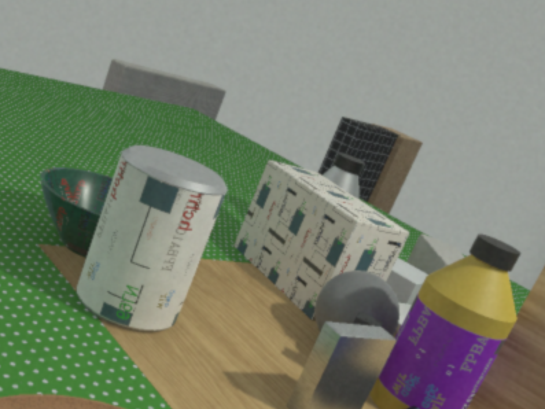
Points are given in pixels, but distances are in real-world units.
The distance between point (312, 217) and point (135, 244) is 227 mm.
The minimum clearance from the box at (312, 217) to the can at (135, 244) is 146 mm.
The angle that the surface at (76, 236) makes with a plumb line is 36 degrees.
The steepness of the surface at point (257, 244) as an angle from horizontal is 90 degrees.
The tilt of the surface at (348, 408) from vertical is 0 degrees.
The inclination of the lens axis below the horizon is 13 degrees.
